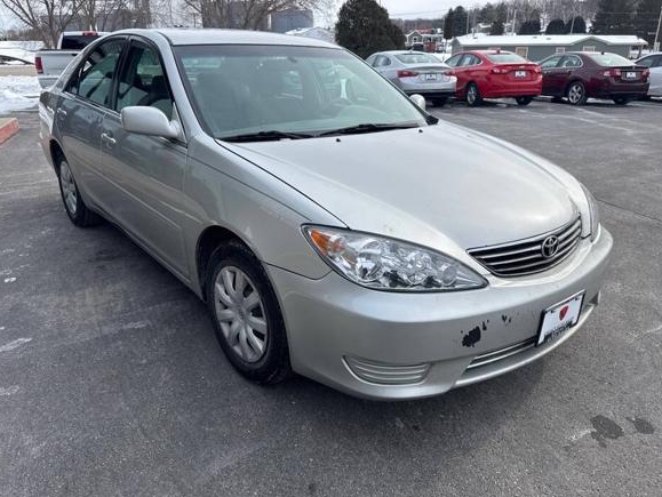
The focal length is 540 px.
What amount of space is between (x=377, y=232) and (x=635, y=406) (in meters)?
1.52

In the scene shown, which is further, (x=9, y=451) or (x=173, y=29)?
(x=173, y=29)

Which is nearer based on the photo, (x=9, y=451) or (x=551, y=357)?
(x=9, y=451)

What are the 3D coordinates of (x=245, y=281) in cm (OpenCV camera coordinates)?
(-39, 15, 244)

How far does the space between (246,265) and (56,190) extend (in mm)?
4667

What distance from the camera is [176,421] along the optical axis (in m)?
2.35

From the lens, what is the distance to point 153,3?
106ft

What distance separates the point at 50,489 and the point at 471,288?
1.72 metres

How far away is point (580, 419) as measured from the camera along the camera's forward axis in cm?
236

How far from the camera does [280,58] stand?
3321 mm

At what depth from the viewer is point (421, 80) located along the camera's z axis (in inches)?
528

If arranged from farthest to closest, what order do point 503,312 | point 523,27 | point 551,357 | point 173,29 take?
1. point 523,27
2. point 173,29
3. point 551,357
4. point 503,312

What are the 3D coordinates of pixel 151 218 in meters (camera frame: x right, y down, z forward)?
(-1.04, -0.17, 3.14)

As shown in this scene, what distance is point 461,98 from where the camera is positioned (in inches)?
601

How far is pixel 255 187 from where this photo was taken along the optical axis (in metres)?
2.28

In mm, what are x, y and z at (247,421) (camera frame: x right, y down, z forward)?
(-364, 753, 2348)

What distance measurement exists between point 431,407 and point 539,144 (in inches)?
292

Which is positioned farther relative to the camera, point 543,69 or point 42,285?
point 543,69

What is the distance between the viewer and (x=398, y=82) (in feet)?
44.2

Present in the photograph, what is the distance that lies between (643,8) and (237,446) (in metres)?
75.6

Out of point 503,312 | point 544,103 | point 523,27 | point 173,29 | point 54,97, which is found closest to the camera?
point 503,312

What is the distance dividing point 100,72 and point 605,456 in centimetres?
395

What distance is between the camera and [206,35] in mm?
3365
